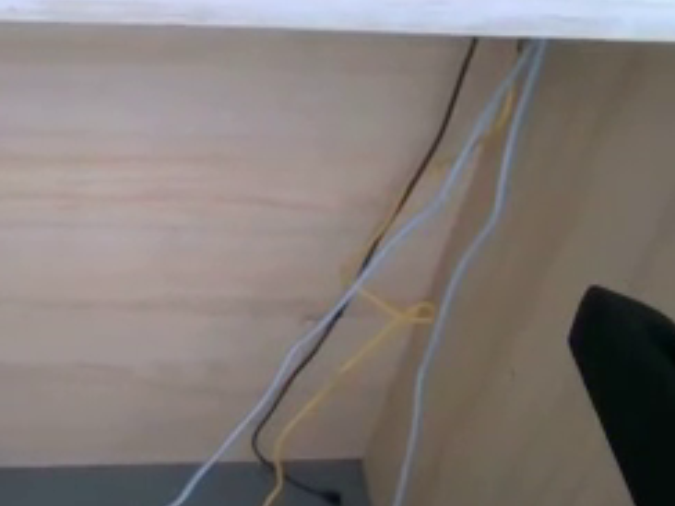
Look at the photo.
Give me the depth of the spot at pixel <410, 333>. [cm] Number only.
112.1

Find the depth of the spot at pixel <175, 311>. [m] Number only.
1.038

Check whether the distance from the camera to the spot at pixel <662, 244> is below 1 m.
yep

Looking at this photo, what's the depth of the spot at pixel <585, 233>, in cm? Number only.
80.5

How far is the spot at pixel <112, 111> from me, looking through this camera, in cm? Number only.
85.5

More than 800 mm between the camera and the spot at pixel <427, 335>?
yep

